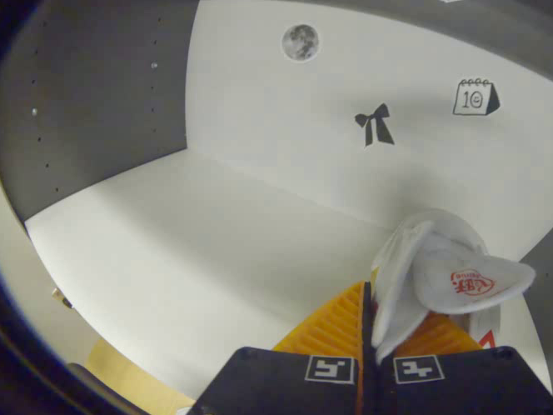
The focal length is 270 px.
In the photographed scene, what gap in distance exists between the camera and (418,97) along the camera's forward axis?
0.542ft

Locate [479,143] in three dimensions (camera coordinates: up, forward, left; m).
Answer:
(0.057, 0.160, -0.157)

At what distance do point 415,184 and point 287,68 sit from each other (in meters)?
0.167

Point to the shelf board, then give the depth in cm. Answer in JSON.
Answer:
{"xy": [187, 240], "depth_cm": 22.8}

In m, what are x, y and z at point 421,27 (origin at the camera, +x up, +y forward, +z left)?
(0.148, 0.128, -0.091)

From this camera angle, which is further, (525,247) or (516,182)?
(525,247)

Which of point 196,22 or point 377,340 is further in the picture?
point 196,22

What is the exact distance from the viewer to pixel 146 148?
0.292m

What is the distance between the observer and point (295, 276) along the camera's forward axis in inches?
8.31

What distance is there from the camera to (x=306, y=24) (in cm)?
17.1

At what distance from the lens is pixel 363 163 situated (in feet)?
0.755

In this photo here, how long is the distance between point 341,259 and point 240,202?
121 mm

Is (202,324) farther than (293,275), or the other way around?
(293,275)

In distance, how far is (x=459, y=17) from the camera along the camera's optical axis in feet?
0.351

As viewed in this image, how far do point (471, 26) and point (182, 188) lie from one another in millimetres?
316

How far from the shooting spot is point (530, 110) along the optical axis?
11.7 centimetres

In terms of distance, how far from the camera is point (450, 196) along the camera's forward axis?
0.670 feet

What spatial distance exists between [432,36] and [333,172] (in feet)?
0.550
